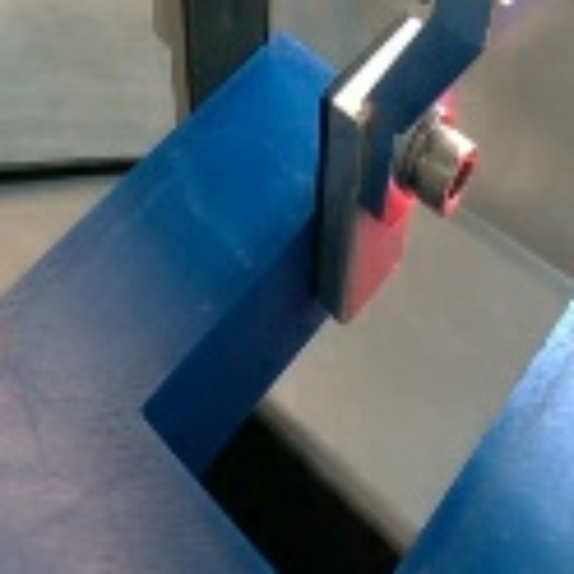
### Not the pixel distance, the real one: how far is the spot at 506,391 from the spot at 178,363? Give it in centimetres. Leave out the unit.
22.0

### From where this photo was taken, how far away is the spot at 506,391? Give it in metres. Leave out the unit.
0.342

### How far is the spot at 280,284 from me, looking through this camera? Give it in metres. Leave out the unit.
0.187

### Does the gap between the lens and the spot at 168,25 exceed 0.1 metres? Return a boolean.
true

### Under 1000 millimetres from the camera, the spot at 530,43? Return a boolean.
true

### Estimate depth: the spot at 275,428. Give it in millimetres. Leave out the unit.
149

